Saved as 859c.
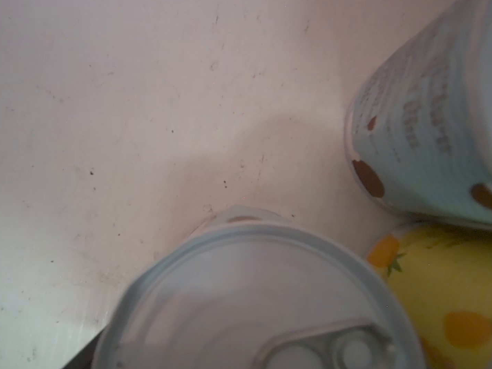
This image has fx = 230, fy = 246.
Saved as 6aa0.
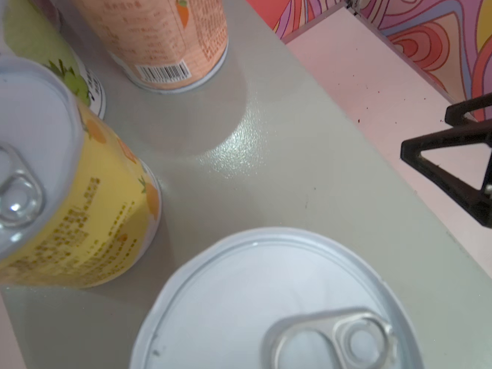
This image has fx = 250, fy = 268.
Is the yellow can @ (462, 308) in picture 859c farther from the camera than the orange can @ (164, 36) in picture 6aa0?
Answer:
No.
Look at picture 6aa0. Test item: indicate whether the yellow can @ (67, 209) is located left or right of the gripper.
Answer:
left
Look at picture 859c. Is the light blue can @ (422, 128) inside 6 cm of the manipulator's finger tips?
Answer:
No.
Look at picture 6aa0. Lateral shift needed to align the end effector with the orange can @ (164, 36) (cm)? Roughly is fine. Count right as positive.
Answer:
-5
